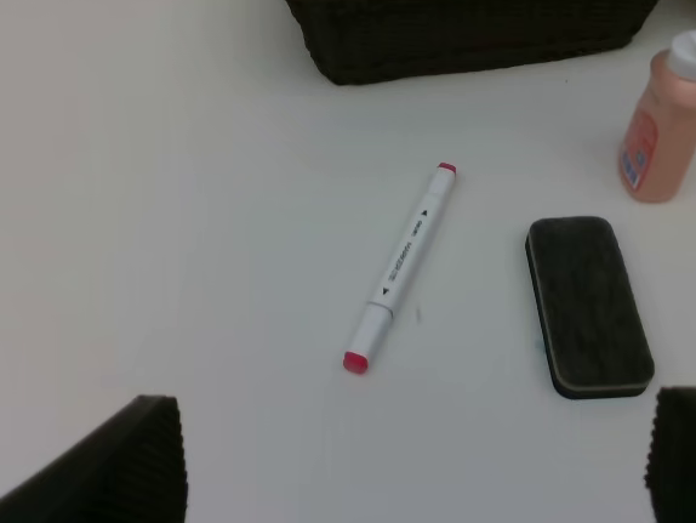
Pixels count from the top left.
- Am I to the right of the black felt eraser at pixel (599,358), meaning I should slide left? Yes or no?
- No
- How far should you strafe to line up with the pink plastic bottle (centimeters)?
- Something like 15.0 cm to the right.
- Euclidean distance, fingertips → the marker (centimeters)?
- Looks like 27.9 cm.
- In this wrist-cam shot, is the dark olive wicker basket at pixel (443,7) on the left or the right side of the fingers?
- Right, judging by the image.
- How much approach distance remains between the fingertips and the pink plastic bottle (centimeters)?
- Roughly 29.1 cm ahead of the tips.
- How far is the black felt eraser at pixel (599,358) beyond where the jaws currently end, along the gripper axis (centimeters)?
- It's 22.3 cm.
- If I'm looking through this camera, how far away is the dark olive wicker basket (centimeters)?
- That's 46.9 cm.
